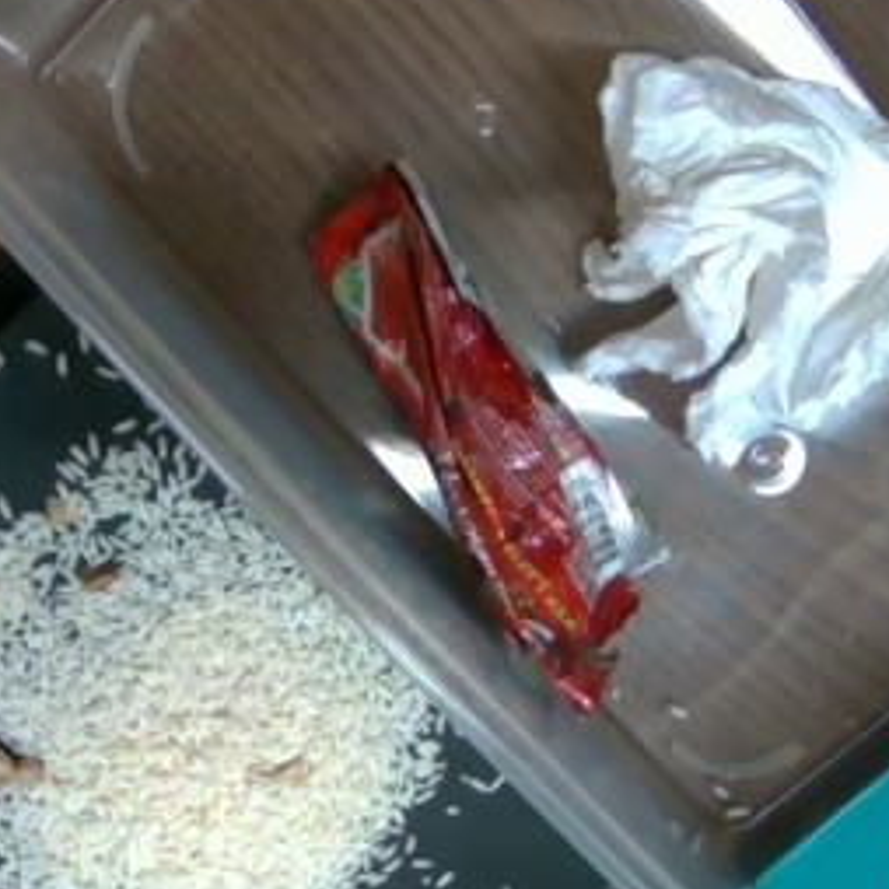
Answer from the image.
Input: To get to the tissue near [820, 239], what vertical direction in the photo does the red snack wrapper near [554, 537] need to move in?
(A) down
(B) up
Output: B
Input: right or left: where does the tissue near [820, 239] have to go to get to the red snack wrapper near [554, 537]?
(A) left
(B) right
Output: A
